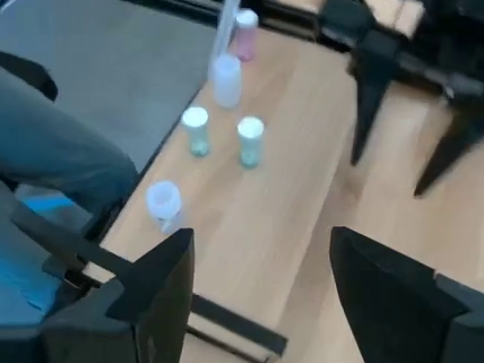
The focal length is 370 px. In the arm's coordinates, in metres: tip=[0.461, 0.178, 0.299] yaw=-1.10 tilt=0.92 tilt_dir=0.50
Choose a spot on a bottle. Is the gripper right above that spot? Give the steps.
Bottle: at (247, 18)
Where the gripper would land: (262, 324)
Error right in the image ~ -0.007 m
Error up in the image ~ 0.379 m
Image right, in the arm's axes = (cos(yaw), sin(yaw)) = (cos(-1.10), sin(-1.10)) = (0.454, -0.891)
Image up, in the arm's axes = (-sin(yaw), cos(yaw)) = (0.891, 0.454)
Move = error right * image right + error up * image up = -0.007 * (0.454, -0.891) + 0.379 * (0.891, 0.454) = (0.335, 0.178) m
Goal = tip + move = (0.461, 0.178) + (0.335, 0.178) = (0.796, 0.356) m
Distance to move = sqrt(0.335**2 + 0.178**2) = 0.379 m
Lined up (within 0.02 m)? 0.379 >= 0.02, so no
